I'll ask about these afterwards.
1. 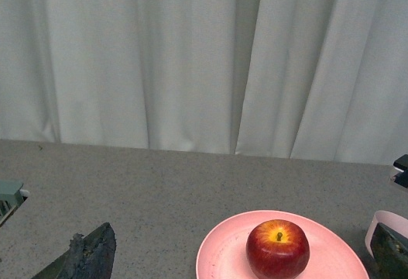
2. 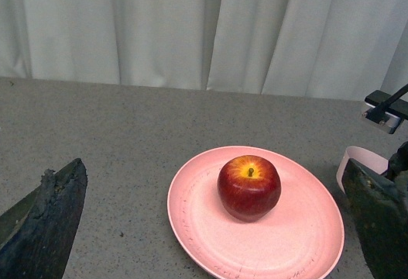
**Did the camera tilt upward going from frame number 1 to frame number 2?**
No

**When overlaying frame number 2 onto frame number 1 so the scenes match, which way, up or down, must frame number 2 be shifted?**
Down

